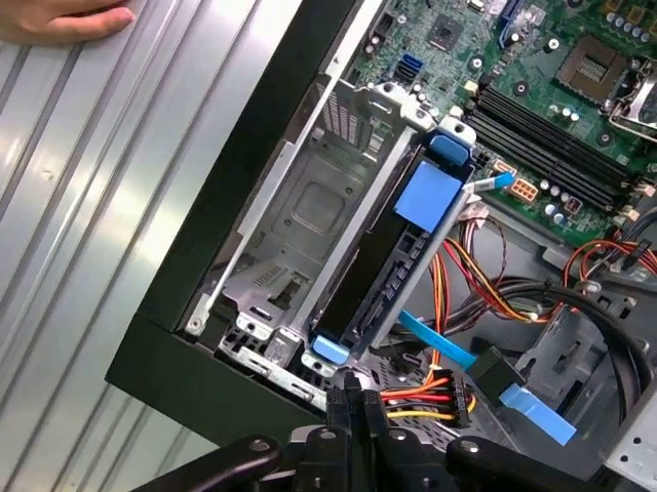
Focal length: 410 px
Prompt: Can you tell how far the disk at (380, 282) is from the camera? Reply in plain English.
Response: The depth of the disk at (380, 282) is 19.0 cm.

Prompt: Now find how far the surface at (371, 149) is from the disk at (380, 282). Reply in plain English.
Response: The direct distance between the disk at (380, 282) and the surface at (371, 149) works out to 14.3 cm.

Prompt: Work out how far the surface at (608, 419) is from the surface at (17, 417). Reply in plain English.
Response: The actual distance between the surface at (608, 419) and the surface at (17, 417) is close to 48.2 cm.

Prompt: What's the distance from my viewpoint to the surface at (17, 417)? Reply in plain English.
Response: The camera is separated from the surface at (17, 417) by 37.8 cm.

Prompt: Distance from the surface at (311, 141) to the surface at (417, 165)? Reply in plain English.
Response: The real-world distance between the surface at (417, 165) and the surface at (311, 141) is approximately 16.9 cm.

Prompt: the camera and the surface at (609, 206) more than 20 cm apart?
Response: yes

